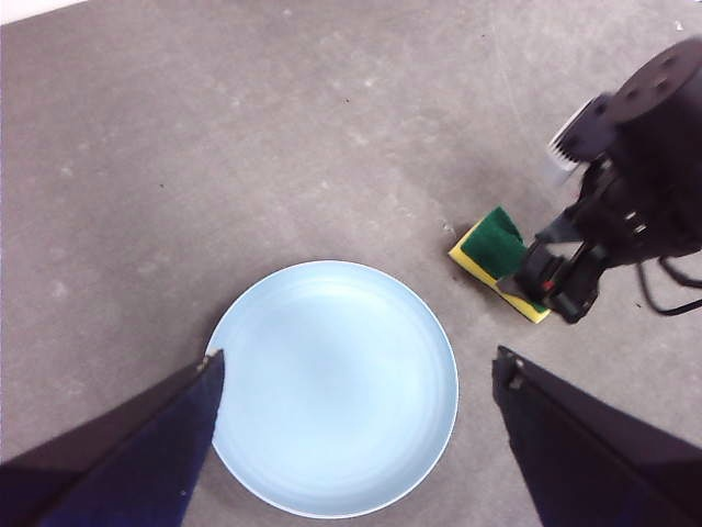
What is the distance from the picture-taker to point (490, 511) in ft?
0.272

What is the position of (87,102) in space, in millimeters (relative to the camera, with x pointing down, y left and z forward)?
(-170, 286, 526)

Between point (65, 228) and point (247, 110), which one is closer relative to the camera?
point (65, 228)

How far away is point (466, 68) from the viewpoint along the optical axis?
63.1cm

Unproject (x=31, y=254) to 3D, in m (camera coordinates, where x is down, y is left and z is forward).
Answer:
(-0.009, 0.287, 0.438)

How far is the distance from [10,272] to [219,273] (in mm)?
174

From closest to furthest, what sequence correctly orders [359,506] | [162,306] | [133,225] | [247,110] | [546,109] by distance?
[359,506] < [162,306] < [133,225] < [247,110] < [546,109]

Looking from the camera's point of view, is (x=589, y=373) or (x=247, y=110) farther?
(x=247, y=110)

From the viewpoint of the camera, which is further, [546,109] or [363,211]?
[546,109]

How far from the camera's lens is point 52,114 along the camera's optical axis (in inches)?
20.19

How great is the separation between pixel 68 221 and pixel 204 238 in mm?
122

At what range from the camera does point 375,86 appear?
0.595 m

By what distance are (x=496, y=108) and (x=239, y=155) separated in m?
0.311

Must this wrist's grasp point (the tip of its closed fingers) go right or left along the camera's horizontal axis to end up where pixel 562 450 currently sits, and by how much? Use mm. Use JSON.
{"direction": "right", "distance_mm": 34}

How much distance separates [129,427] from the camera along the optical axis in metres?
0.075

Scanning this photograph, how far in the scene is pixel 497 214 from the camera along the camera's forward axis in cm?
47.7

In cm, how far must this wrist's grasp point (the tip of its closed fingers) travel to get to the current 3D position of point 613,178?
26.4

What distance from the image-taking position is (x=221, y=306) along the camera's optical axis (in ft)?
1.431

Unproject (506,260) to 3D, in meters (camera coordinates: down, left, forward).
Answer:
(-0.003, -0.134, 0.455)

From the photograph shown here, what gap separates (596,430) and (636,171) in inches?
10.74

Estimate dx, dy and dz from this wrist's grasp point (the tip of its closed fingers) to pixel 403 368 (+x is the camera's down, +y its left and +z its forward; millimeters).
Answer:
(62, -37, 290)

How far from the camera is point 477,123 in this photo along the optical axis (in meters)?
0.587

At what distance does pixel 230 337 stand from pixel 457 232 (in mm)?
247

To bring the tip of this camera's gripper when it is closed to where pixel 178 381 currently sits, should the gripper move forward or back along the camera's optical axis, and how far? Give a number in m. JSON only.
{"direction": "back", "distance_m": 0.040}

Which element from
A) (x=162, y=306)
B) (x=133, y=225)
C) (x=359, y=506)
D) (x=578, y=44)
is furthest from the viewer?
(x=578, y=44)

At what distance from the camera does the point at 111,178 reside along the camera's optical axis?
485 mm

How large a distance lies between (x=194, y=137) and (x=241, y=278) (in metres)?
0.174
